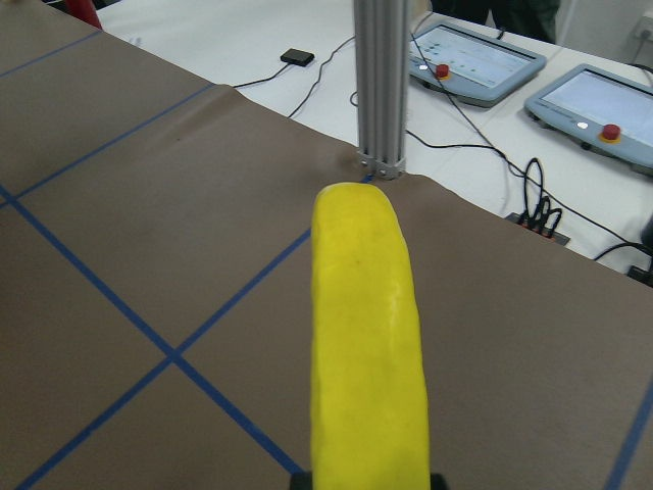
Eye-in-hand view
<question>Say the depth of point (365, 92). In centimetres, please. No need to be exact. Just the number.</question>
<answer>59</answer>
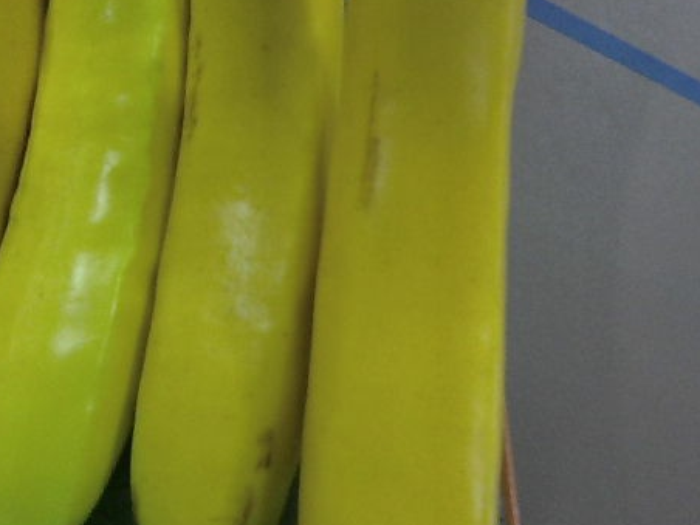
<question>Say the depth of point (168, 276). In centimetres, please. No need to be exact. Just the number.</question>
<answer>15</answer>
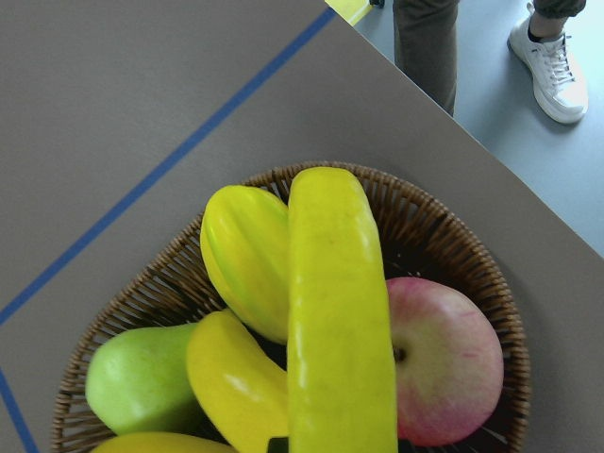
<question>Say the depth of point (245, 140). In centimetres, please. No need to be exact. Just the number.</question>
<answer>34</answer>
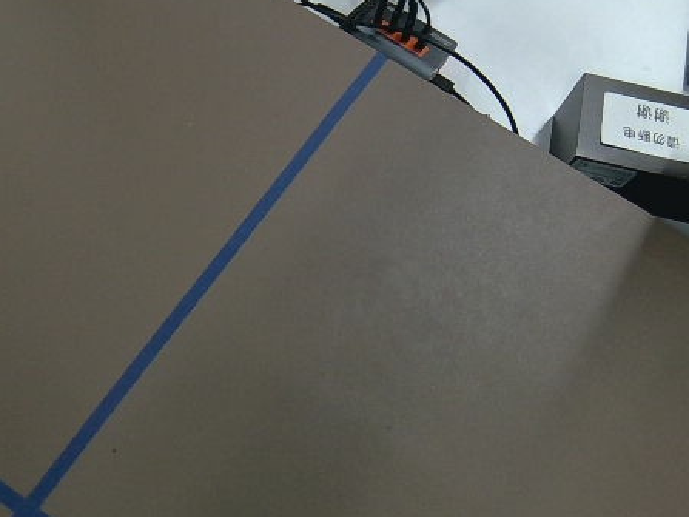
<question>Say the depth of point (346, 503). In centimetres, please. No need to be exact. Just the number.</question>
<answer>44</answer>
